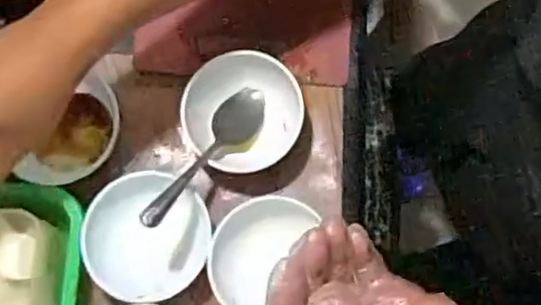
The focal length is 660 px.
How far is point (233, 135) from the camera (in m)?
0.464
